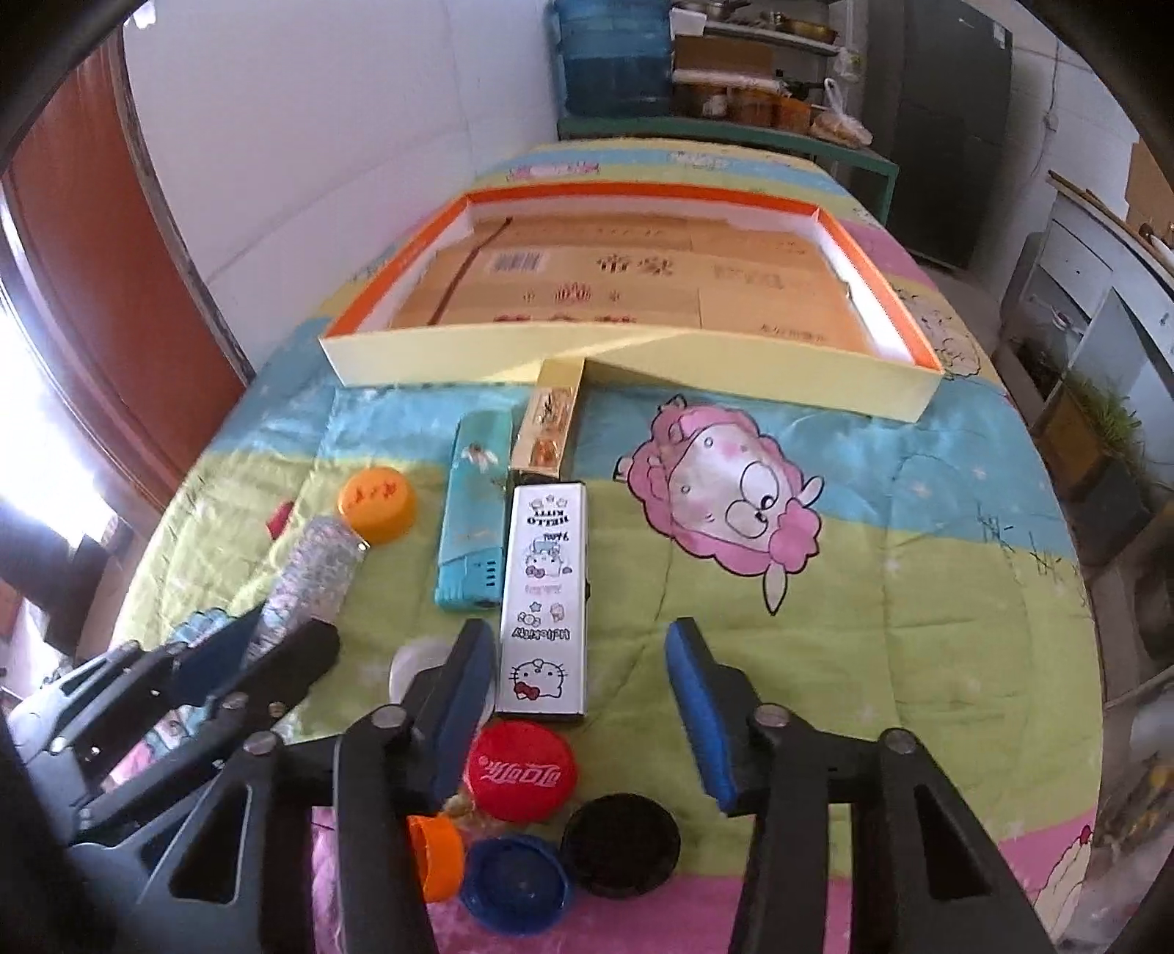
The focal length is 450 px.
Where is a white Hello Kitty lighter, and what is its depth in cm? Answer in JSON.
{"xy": [545, 595], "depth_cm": 13.2}
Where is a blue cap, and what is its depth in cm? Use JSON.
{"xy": [517, 881], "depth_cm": 9.1}
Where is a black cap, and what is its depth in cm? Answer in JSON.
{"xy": [621, 843], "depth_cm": 9.2}
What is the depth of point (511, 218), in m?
0.32
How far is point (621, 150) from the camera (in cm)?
51.0
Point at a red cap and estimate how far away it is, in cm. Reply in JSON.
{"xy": [523, 770], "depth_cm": 10.2}
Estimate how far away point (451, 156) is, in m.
0.41
